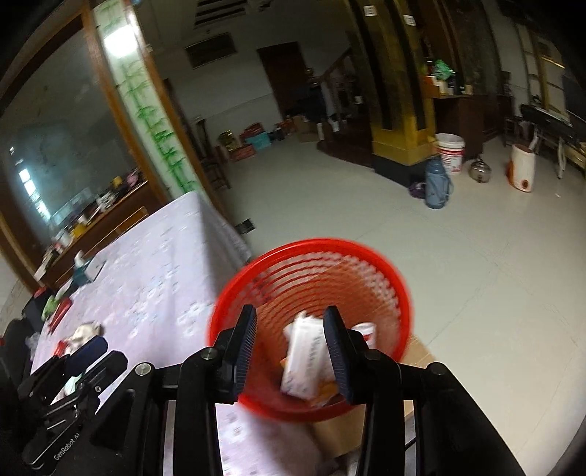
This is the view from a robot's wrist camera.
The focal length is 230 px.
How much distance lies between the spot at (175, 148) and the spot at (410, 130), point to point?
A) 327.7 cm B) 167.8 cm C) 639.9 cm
B) 167.8 cm
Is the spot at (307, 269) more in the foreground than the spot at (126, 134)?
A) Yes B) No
A) Yes
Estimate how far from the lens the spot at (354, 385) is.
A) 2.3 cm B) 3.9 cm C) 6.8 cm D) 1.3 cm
C) 6.8 cm
